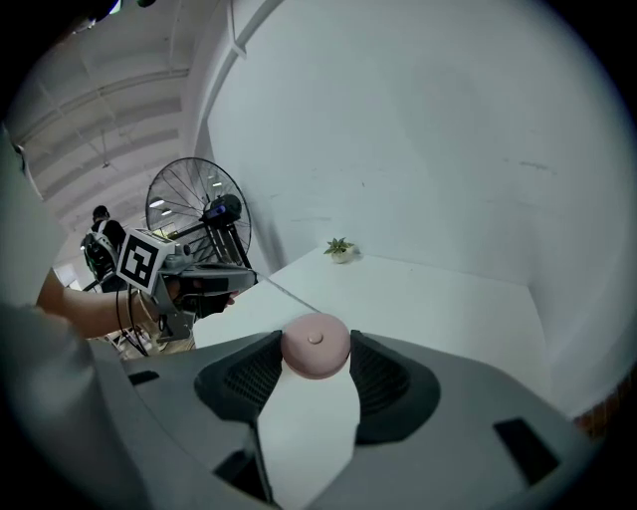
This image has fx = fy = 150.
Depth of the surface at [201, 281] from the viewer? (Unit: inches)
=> It's 6.4 in away.
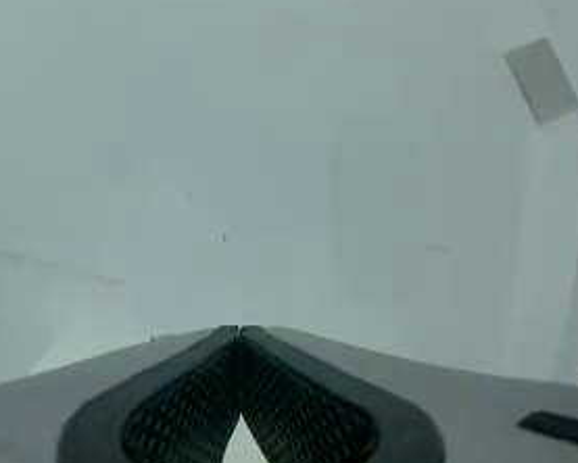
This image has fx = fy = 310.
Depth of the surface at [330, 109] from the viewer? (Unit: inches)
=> It's 22.8 in away.
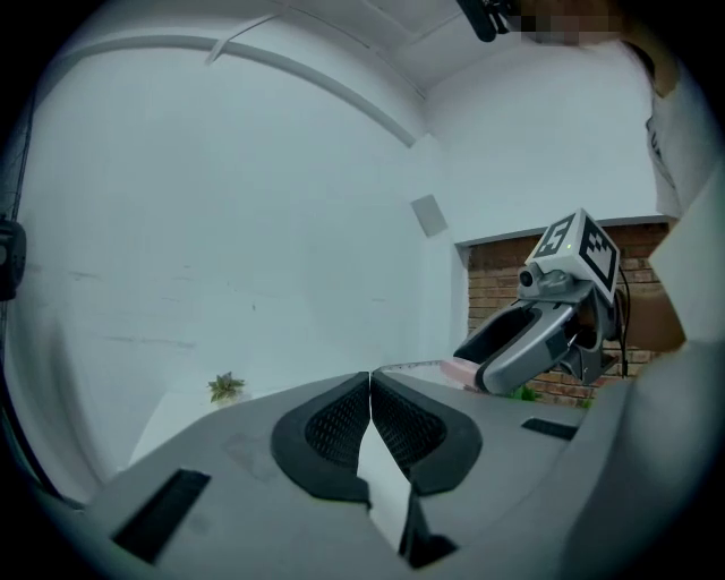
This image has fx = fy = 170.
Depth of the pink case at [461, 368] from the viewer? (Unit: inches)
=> It's 4.9 in away.
